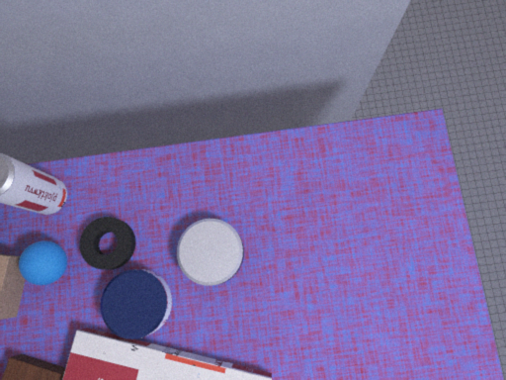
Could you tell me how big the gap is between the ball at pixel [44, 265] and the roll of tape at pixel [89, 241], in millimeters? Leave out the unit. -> 18
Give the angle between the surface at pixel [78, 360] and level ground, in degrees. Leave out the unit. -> 0
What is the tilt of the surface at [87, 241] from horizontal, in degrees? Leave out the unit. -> 0
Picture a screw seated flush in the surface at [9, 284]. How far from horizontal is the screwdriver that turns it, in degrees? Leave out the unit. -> 0
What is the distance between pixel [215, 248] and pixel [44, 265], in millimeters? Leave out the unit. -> 212
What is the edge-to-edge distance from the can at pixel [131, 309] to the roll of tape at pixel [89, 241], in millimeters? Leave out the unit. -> 12
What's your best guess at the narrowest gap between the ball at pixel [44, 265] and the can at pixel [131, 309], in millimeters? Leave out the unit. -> 61
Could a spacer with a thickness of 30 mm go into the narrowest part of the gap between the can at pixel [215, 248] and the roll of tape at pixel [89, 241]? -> yes
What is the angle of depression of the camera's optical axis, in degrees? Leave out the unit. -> 78
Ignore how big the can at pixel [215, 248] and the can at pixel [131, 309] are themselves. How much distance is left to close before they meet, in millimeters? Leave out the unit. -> 30
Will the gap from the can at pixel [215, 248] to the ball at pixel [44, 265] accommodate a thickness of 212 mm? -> no
